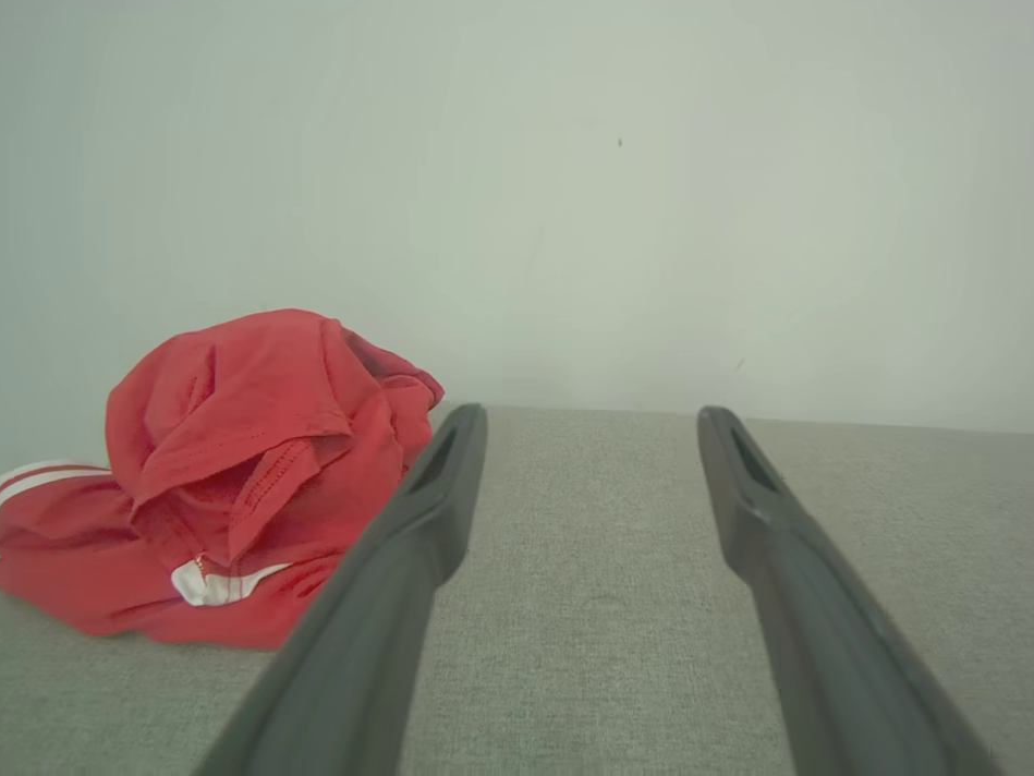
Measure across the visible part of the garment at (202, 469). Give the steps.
True span ≈ 19.0 cm
Edges: (83, 632), (317, 315)
Apparent span = √((317 - 83)² + (632 - 315)²) = 394 px
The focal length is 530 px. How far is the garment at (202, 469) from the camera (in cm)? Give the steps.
Distance = focal length × true span / apparent span = 530 × 19.0 / 394 = 25.6 cm
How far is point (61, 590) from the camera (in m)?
0.245
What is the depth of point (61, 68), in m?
0.524
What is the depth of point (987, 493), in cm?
41.0
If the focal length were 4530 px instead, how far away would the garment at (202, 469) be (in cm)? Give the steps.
Distance = focal length × true span / apparent span = 4530 × 19.0 / 394 = 218.5 cm
